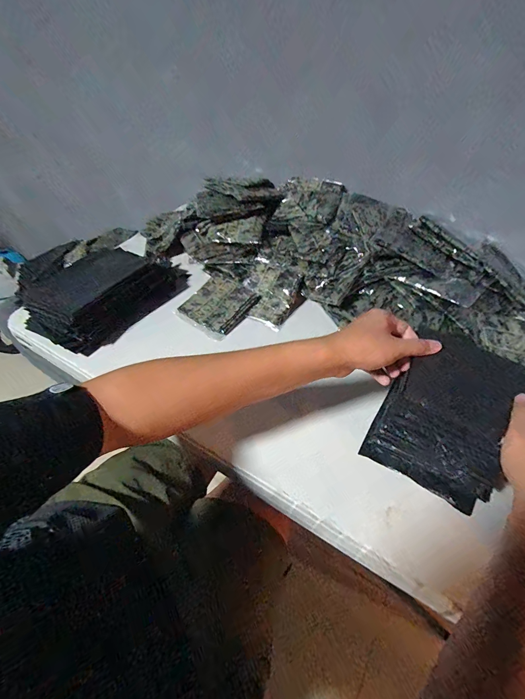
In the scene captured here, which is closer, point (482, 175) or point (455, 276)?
point (455, 276)

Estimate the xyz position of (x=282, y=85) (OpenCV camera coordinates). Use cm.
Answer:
(3.9, -52.9, 62.0)

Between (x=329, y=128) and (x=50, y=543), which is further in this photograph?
(x=329, y=128)

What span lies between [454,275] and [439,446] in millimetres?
318

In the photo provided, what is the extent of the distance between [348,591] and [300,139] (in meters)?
1.214

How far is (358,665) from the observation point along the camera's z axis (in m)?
0.823

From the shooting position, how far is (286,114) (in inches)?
26.70

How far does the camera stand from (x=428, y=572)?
1.276ft

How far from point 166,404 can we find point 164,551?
0.969 ft

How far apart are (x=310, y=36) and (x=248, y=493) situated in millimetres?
851

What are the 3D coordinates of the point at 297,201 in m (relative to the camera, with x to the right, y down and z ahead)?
(0.076, -0.321, 0.669)

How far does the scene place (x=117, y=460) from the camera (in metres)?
0.590

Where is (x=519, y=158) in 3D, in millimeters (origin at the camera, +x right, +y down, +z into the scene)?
(467, -348, 562)

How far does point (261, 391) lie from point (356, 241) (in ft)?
1.225

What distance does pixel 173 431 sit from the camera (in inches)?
13.84

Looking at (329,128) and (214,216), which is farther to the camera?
(329,128)

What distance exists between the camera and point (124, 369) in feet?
1.093

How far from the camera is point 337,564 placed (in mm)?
912

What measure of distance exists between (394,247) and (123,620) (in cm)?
68.1

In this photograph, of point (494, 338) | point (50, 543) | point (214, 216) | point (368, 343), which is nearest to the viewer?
point (368, 343)

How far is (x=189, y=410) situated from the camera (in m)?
0.343

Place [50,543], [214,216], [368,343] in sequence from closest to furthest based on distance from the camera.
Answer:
[368,343] < [50,543] < [214,216]

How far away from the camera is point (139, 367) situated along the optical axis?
0.335 meters
